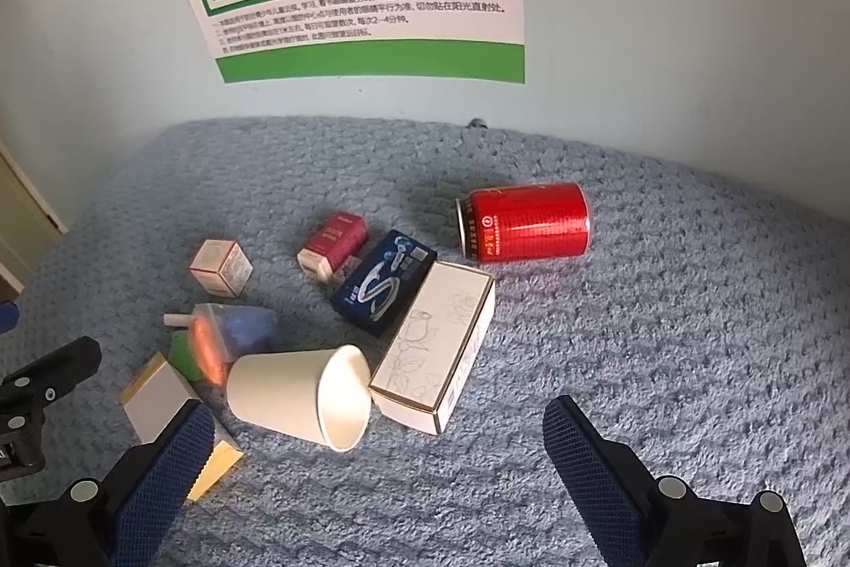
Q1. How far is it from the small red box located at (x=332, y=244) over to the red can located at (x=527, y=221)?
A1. My estimate is 17.2 centimetres.

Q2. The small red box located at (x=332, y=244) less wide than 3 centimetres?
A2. No

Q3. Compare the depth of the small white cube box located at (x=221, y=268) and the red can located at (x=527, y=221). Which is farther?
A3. The small white cube box sits farther back.

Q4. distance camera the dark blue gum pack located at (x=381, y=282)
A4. It's roughly 34.3 centimetres from the lens.

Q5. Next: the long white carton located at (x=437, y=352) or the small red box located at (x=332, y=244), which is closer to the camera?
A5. The long white carton is closer to the camera.

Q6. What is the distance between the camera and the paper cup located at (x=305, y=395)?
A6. It's roughly 24.3 centimetres from the lens.

